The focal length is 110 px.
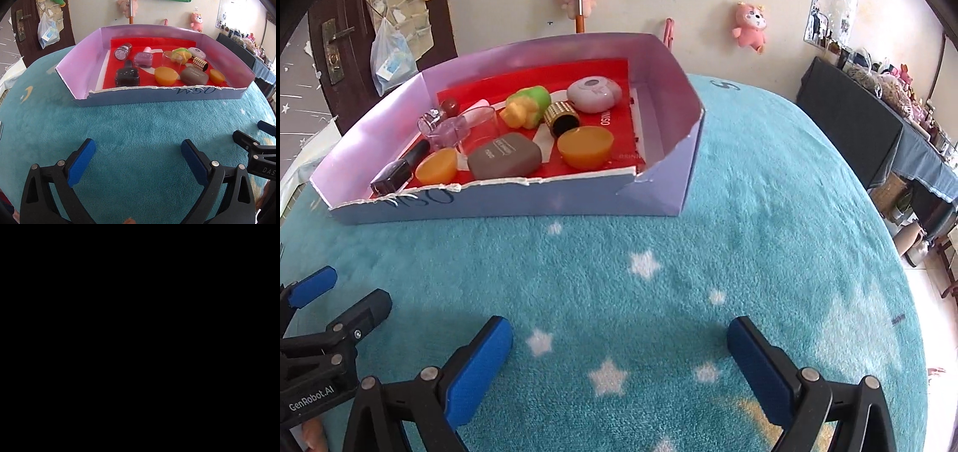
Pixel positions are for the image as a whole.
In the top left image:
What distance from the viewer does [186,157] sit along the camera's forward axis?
0.092 m

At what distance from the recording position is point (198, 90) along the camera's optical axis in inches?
4.46

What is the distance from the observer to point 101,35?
229mm

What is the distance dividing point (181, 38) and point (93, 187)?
0.373 m

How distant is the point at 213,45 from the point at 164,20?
101.5 centimetres

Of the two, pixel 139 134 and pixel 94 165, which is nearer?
pixel 94 165

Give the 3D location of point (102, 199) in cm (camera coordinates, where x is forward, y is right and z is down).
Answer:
(7.6, -3.4, 8.5)

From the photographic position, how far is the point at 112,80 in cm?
17.1

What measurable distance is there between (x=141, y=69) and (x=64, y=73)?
134mm

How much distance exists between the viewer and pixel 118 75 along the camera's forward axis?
0.143m

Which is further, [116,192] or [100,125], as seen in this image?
[100,125]

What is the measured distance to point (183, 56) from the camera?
18.4 cm

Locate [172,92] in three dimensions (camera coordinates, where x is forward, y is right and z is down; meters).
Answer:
(0.115, 0.038, -0.022)

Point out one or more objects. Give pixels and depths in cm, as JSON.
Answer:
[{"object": "counter", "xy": [138, 124], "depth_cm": 12.7}]

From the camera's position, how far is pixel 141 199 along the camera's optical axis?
7.8 cm

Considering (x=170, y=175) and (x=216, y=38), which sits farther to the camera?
(x=216, y=38)

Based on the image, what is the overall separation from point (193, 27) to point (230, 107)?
3.952 feet

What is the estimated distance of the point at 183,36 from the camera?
9.45 inches
